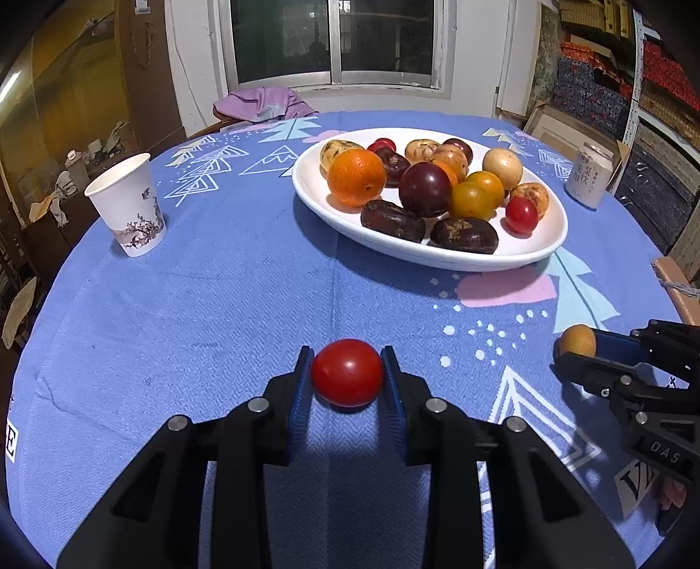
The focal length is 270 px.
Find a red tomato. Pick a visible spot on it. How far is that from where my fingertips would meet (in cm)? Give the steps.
Where the fingertips would meet: pixel (345, 358), depth ≈ 13.1 cm
Red tomato: pixel (347, 372), depth ≈ 10.2 cm
Ahead = object depth − fingertip depth = 10.2 − 13.1 = -2.9 cm
Right of the fingertips ≈ 0.1 cm
Down from the fingertips ≈ -0.2 cm
Total distance = √(ahead² + right² + down²) = √((-2.9)² + 0.1² + (-0.2)²) = 2.9 cm
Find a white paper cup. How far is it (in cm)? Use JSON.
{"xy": [129, 206], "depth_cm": 16.7}
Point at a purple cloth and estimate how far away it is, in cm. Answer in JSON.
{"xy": [263, 103], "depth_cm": 82.0}
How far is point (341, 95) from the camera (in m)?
1.065
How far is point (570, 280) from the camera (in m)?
0.171
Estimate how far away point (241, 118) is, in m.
0.842
